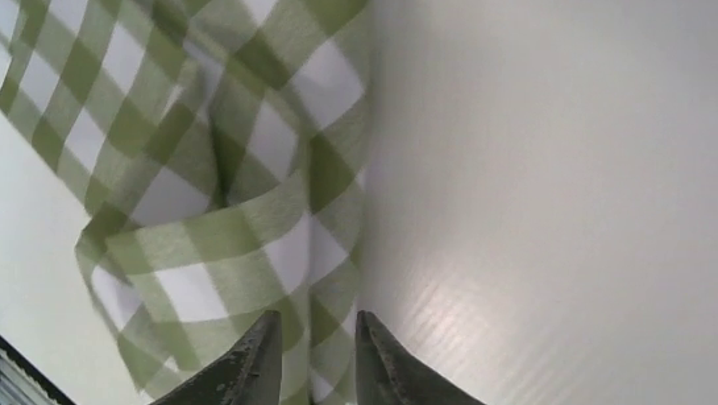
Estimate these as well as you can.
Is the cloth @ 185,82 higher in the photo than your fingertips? yes
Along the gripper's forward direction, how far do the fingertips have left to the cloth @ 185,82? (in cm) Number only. 12.1
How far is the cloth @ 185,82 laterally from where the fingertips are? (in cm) left by 5.8
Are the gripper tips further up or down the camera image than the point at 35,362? up
